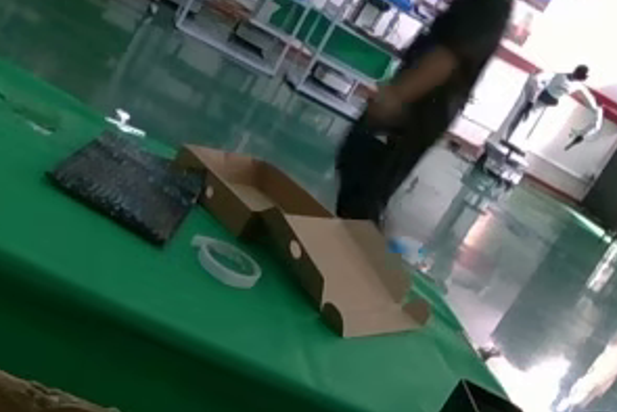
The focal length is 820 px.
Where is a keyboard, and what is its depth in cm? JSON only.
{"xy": [132, 189], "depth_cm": 111.2}
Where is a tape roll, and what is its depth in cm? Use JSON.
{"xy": [222, 262], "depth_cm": 106.2}
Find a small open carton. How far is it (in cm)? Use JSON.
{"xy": [310, 252], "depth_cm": 113.3}
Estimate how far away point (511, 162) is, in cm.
757.7
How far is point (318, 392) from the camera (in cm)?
90.7
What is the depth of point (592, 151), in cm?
780.9
